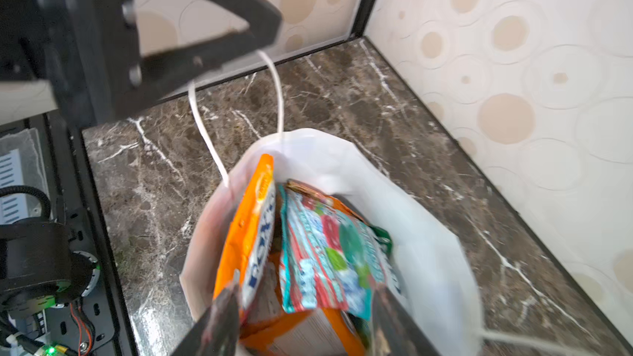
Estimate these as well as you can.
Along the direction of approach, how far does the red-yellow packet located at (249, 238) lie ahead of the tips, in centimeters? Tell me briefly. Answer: Around 8.2 cm to go.
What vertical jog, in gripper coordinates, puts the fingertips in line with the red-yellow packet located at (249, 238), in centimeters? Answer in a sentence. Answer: Go 5.0 cm down.
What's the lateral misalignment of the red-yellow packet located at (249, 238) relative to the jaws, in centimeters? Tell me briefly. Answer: Best guess: 4.0 cm left.
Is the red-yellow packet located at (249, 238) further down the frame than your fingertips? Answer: No.
